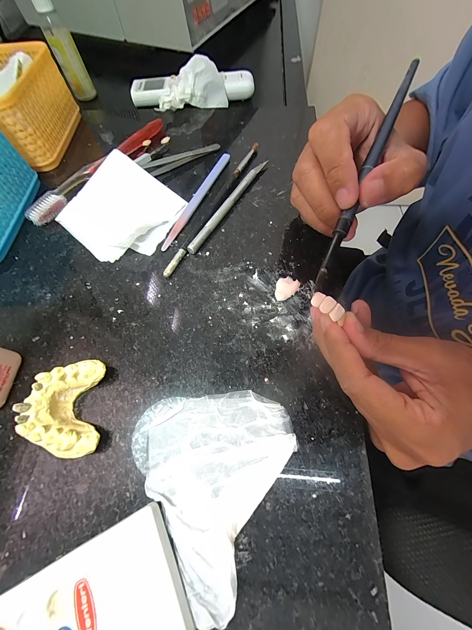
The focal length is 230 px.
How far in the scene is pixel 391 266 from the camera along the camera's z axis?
0.312 meters

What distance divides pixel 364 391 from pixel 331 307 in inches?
1.90

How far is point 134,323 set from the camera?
0.181 metres

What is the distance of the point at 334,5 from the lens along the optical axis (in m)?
0.683

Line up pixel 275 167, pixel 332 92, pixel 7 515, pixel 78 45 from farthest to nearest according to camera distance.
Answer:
1. pixel 332 92
2. pixel 78 45
3. pixel 275 167
4. pixel 7 515

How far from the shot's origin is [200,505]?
13.1 cm

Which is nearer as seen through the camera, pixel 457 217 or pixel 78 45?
pixel 457 217

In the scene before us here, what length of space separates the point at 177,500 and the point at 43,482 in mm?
81

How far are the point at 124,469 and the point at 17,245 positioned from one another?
22.3 cm

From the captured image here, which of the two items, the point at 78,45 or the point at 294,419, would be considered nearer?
the point at 294,419

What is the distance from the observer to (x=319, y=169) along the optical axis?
5.74 inches

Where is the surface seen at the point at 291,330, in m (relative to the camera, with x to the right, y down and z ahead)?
(0.041, 0.011, 0.174)

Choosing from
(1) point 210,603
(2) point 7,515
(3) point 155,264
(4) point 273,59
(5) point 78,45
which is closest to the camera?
(1) point 210,603

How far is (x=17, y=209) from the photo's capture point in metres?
0.224

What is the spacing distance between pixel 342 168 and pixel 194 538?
0.217 metres

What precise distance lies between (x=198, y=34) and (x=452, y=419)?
1.907ft

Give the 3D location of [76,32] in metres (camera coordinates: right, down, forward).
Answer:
(-0.269, -0.474, 0.395)

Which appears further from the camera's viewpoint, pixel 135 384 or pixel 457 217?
pixel 457 217

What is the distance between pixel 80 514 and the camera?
0.132 metres

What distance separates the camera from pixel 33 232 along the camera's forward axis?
0.225 m

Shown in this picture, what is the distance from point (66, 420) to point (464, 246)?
13.76 inches

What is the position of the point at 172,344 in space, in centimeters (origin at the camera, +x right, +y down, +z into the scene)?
(-4.7, 2.2, 17.3)

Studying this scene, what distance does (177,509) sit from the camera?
12.9 cm
